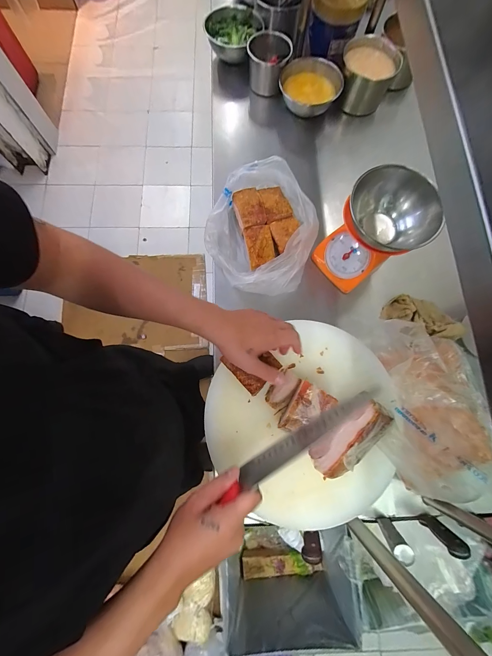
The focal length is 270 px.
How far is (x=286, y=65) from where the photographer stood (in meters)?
0.743

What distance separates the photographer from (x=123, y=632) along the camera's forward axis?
27.5 centimetres

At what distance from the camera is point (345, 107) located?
787mm

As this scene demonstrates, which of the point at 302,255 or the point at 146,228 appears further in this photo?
the point at 146,228

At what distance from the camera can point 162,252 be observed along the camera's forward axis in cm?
169.2

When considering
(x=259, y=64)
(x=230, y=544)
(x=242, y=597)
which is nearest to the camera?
(x=230, y=544)

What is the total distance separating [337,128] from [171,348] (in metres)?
1.199

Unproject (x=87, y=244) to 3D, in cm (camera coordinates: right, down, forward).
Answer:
(-20.6, -10.8, 35.2)

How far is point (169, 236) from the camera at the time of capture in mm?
1666

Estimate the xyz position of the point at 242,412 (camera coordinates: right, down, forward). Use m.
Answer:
(-0.006, 0.157, 0.496)

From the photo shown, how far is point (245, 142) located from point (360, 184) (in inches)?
19.04

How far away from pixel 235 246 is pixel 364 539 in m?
0.633

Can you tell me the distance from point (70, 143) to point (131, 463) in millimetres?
2396

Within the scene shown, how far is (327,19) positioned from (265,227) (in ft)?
1.913

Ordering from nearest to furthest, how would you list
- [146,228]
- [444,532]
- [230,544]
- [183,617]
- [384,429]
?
[230,544] → [384,429] → [444,532] → [183,617] → [146,228]

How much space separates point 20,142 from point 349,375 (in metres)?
2.296

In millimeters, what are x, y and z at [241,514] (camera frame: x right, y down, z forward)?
(-6, 230, 330)

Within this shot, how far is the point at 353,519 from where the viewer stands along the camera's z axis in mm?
459

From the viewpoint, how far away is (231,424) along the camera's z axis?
0.490 meters

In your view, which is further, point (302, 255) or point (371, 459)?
point (302, 255)

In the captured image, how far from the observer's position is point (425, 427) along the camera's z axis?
0.492 m

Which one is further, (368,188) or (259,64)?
(259,64)

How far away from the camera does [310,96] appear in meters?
0.780
